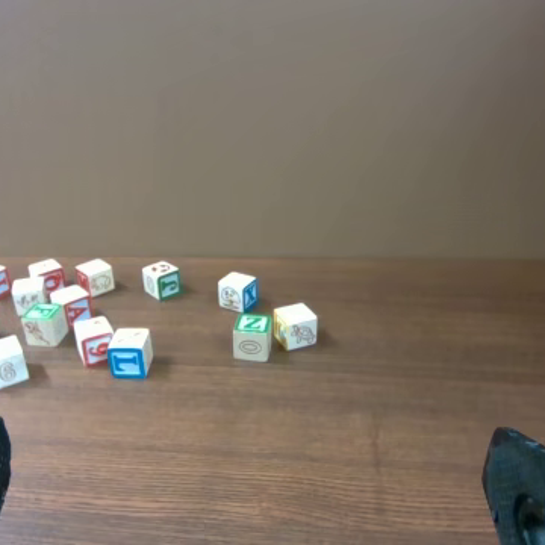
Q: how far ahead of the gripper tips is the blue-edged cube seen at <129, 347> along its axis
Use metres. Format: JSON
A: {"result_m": 0.273}
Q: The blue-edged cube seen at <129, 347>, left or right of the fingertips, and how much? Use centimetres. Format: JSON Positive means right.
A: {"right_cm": -10.0}
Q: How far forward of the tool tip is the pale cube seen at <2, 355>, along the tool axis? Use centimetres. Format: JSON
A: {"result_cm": 26.2}
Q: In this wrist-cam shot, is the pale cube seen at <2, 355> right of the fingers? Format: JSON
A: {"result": false}
